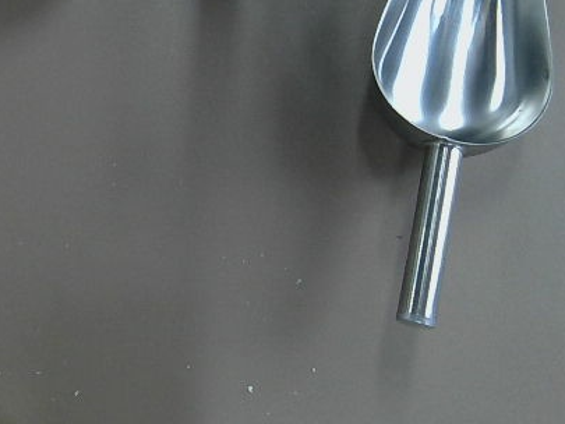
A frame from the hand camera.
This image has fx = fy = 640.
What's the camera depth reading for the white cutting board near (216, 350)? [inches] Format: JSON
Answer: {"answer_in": null}
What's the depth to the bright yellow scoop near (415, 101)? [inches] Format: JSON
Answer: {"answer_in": null}
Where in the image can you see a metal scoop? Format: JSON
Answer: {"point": [455, 64]}
